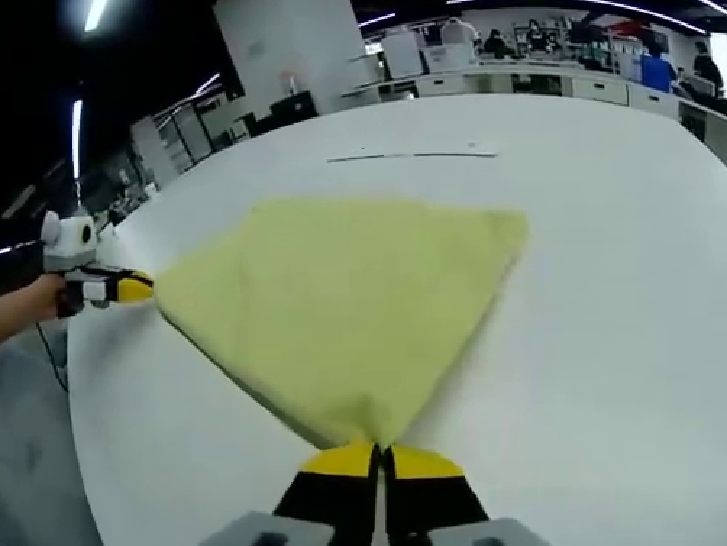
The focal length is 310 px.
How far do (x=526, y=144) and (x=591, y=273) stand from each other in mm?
296

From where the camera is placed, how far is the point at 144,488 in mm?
130

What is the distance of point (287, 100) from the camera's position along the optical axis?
2.39 m

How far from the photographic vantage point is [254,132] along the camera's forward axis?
2.90 m

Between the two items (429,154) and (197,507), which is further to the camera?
(429,154)

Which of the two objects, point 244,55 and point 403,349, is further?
point 244,55

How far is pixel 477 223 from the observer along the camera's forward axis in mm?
240

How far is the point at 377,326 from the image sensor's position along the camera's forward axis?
17.3 centimetres

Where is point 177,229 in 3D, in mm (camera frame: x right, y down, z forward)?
(-394, -101, 559)

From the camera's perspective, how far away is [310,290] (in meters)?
0.22

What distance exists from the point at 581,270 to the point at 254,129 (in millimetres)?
3399

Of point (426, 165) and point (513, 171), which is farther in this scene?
point (426, 165)

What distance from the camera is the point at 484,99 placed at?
0.73m

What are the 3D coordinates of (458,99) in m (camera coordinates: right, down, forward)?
(0.278, -0.537, 0.791)

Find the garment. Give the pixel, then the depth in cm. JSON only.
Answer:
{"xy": [341, 299], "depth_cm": 20.2}

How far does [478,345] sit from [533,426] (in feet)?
0.18

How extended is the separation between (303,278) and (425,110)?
681mm

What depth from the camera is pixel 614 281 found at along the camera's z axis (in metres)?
0.15
